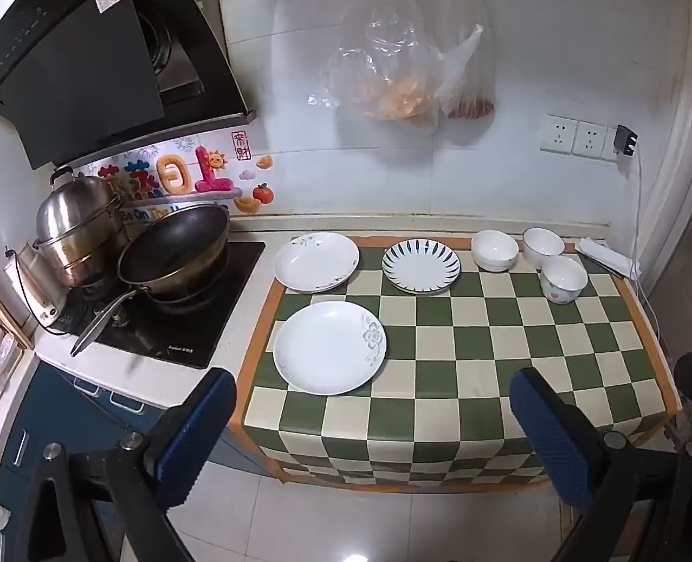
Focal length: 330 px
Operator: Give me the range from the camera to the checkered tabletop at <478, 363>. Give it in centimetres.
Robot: 55.2 centimetres, roughly.
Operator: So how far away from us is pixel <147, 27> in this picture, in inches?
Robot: Around 16.0 inches.
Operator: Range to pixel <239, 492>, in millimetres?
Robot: Pixel <239, 492> sits about 1062 millimetres away.
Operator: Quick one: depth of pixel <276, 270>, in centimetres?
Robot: The camera is 75.2 centimetres from pixel <276, 270>.
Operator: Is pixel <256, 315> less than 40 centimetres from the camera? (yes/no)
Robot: No.
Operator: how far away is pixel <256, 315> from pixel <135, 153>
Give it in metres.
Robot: Around 0.639 metres.
